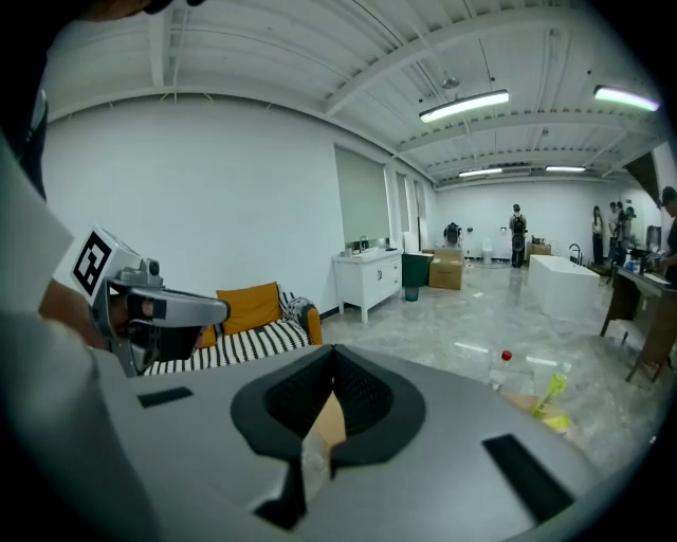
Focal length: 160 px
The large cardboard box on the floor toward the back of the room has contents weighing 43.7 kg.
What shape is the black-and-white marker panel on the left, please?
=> Roughly square
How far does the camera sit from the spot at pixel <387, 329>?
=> Roughly 1.68 m
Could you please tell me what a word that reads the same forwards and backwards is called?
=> A palindrome
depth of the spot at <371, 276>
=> Roughly 1.89 m
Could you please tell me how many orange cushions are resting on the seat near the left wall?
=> One orange cushion
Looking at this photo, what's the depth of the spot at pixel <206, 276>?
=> Roughly 1.18 m
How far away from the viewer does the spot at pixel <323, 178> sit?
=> Roughly 1.91 m
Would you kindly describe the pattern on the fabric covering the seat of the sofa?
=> Black and white stripes
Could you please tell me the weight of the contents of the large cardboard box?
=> The contents of the large cardboard box weigh 43.7 kg.
